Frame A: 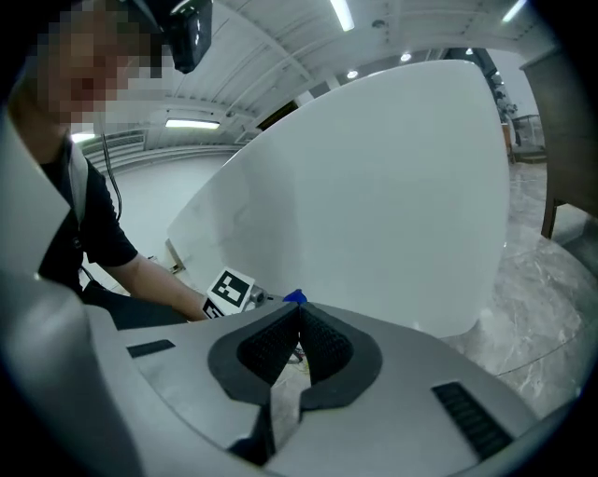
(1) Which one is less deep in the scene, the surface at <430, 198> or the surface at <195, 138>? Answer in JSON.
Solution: {"result": "surface at <430, 198>"}
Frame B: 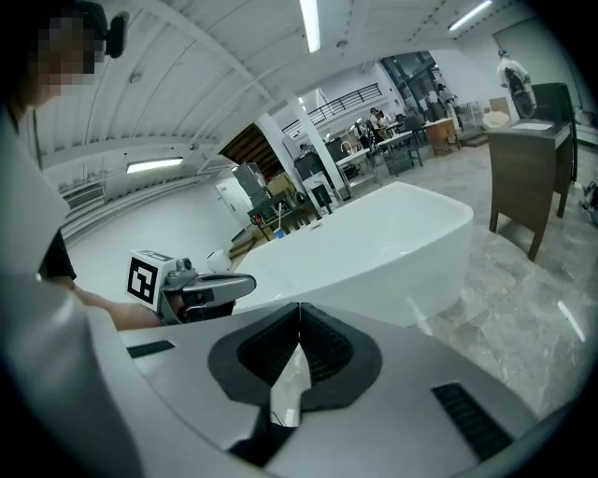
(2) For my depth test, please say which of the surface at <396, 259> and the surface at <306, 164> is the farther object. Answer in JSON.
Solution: {"result": "surface at <306, 164>"}
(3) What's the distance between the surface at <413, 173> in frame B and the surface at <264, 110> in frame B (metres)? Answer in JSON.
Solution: {"result_m": 3.47}
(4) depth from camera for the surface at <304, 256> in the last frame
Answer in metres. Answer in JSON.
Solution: {"result_m": 1.14}
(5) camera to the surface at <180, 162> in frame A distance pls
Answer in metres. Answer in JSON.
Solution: {"result_m": 2.85}
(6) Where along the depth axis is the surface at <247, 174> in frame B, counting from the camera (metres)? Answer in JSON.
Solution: {"result_m": 3.45}
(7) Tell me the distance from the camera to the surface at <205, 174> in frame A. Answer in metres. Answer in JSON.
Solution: {"result_m": 3.47}
